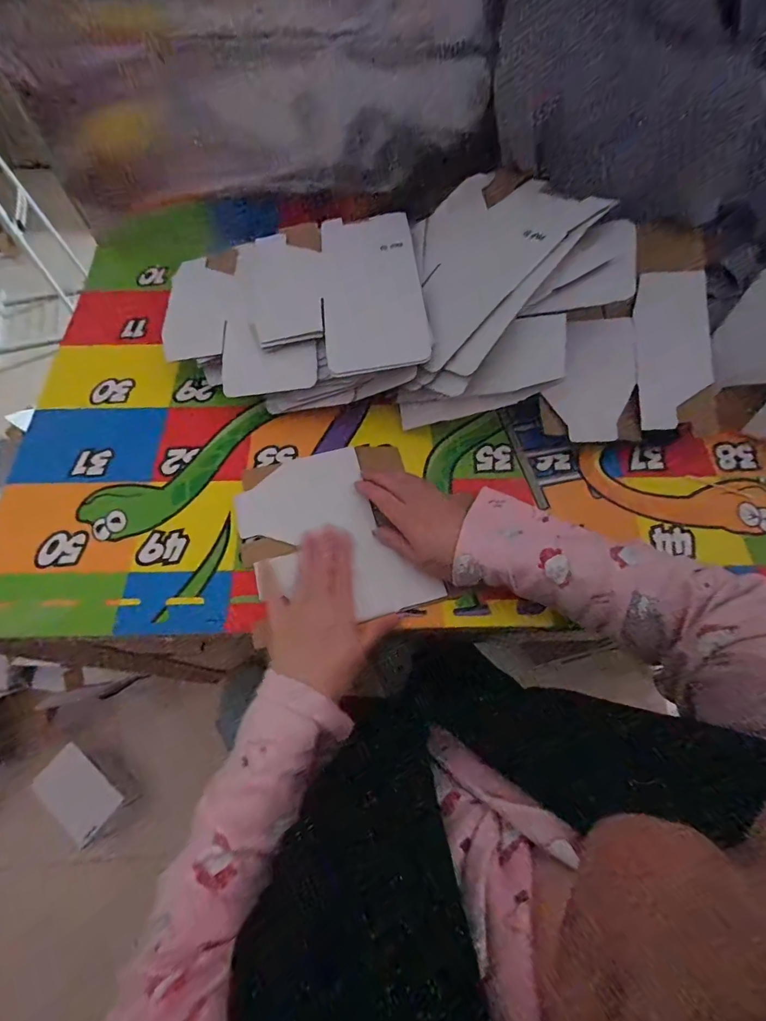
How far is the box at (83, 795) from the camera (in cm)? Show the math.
Endpoints: (49, 763), (104, 825)
Actual span ≈ 19.0 cm
Span in the image = √((104 - 49)² + (825 - 763)²) = 83 px
Focal length ≈ 430 px
Distance = focal length · actual span / span in the image = 430 · 19.0 / 83 = 98.4 cm
